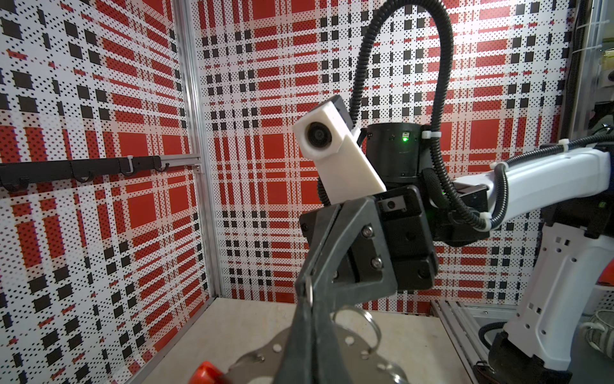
Query: Which one's nearer, the point at x=180, y=57 or the point at x=57, y=115?
A. the point at x=180, y=57
B. the point at x=57, y=115
Result: B
Query: Which one's nearer, the point at x=373, y=55 or the point at x=366, y=284?
A. the point at x=366, y=284
B. the point at x=373, y=55
Result: A
Query: Which one's nearer, the point at x=390, y=59 or the point at x=118, y=210?
A. the point at x=390, y=59
B. the point at x=118, y=210
Result: B
Query: Where along the depth axis is the point at x=389, y=335, counting from the camera?
A. 7.0 cm
B. 56.4 cm
C. 28.1 cm
D. 14.0 cm
Result: B
Query: how far away is the point at x=389, y=335 from the point at x=118, y=210
A. 40.9 cm
B. 71.4 cm
C. 23.4 cm
Result: B
